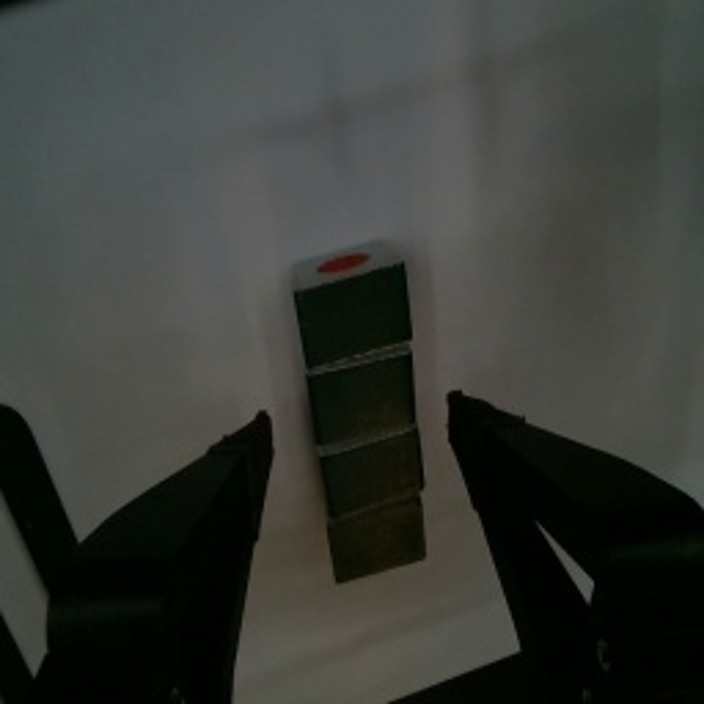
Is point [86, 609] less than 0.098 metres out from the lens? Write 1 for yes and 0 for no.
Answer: 1
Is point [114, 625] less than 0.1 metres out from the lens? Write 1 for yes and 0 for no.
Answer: 1
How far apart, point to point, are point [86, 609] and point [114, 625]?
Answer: 0.5 centimetres
